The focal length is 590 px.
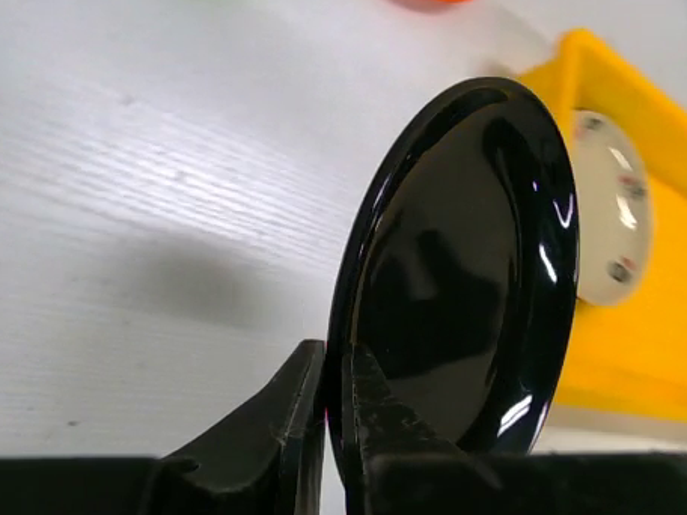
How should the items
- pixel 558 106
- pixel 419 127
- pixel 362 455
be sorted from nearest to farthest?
pixel 362 455 < pixel 419 127 < pixel 558 106

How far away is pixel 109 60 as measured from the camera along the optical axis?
27.1 cm

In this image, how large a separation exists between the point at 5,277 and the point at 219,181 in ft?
0.345

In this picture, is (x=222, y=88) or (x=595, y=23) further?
(x=595, y=23)

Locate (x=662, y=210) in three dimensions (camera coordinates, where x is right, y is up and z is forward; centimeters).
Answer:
(30.4, 4.5, 55.4)

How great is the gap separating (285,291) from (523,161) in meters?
0.152

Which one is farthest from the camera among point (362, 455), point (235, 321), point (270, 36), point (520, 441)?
point (270, 36)

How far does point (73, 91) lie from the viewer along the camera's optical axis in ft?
0.856

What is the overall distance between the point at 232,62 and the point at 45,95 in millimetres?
92

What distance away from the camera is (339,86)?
346 millimetres

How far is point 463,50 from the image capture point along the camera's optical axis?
40.9cm

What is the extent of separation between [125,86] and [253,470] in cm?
24.6

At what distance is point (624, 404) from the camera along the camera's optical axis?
39.2 centimetres

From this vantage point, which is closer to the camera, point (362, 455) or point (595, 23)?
point (362, 455)

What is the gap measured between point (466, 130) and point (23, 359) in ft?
0.644

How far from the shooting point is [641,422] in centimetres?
51.5

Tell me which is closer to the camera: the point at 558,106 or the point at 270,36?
the point at 270,36

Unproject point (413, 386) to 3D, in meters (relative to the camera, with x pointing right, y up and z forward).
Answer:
(0.022, -0.041, 0.185)

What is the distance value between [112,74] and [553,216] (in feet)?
0.661

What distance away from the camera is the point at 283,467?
2.85 inches

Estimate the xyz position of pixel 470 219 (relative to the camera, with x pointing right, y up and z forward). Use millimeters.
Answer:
(42, 13, 195)

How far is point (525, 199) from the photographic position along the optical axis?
0.216 m

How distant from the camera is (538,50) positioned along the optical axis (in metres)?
0.460
